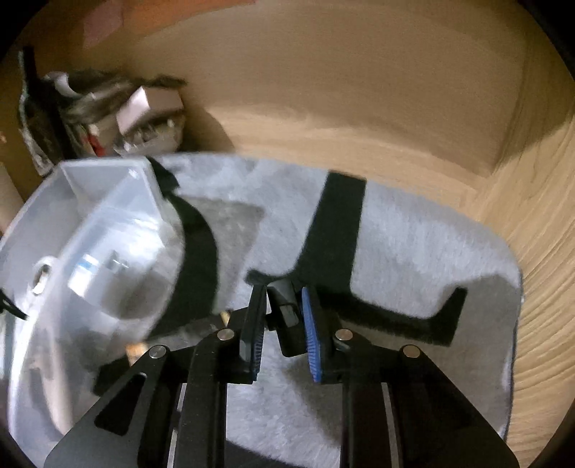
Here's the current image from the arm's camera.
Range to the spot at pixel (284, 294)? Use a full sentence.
The camera is separated from the spot at pixel (284, 294) by 114 millimeters.
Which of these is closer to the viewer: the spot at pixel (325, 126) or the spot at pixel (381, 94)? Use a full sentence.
Between the spot at pixel (325, 126) and the spot at pixel (381, 94), the lens is nearest to the spot at pixel (381, 94).
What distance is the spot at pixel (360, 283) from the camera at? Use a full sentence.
From the lens, the spot at pixel (360, 283) is about 151 millimeters away.
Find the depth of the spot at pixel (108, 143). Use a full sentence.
From the look of it, the spot at pixel (108, 143) is 229 millimeters from the camera.
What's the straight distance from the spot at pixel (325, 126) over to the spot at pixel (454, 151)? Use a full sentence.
The Euclidean distance from the spot at pixel (325, 126) to the spot at pixel (454, 151) measures 167 millimeters.
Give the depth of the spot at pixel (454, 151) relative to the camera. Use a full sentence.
Seen from the camera, the spot at pixel (454, 151) lies at a depth of 192 millimeters.
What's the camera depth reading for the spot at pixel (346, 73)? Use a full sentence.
From the look of it, the spot at pixel (346, 73) is 184 millimeters from the camera.
